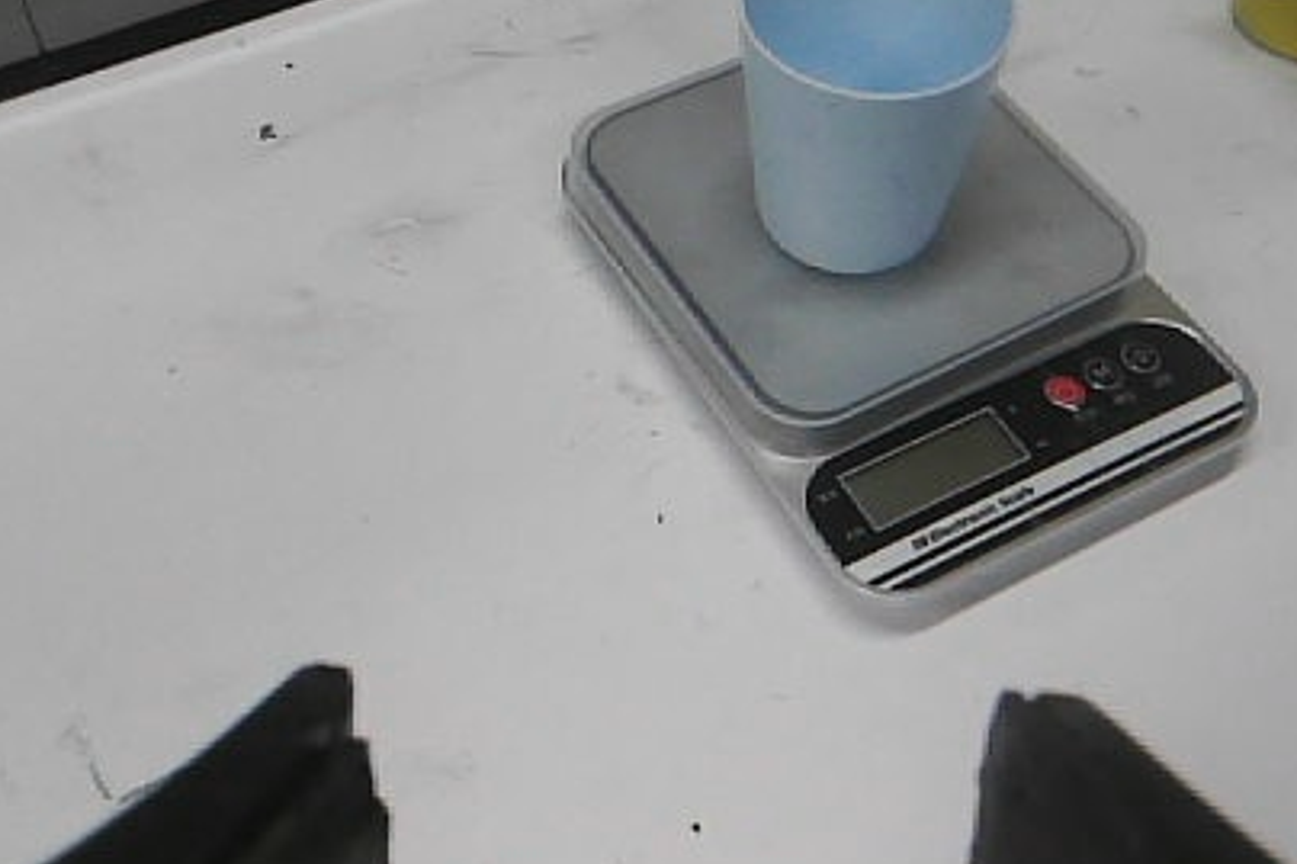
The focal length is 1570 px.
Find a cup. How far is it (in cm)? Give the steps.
Pixel: (878, 17)
Edge pixels: (746, 94), (990, 94)
Size in pixels = 990 - 746 = 244 px
Physical size: about 6.6 cm
Distance = focal length * physical size / size in pixels = 1570 * 6.6 / 244 = 42.5 cm
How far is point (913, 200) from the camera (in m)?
0.450
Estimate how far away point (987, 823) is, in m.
0.119
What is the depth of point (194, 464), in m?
0.476
